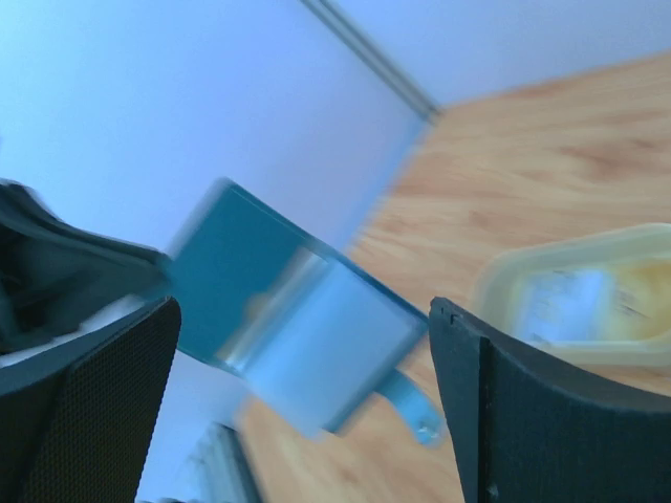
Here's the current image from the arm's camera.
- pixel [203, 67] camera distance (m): 0.744
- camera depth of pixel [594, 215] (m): 0.455
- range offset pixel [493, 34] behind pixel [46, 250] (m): 0.400
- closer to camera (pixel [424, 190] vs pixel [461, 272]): pixel [461, 272]
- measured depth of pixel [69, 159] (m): 0.685
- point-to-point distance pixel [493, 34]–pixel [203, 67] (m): 0.456
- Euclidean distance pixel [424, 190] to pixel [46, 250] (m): 0.603
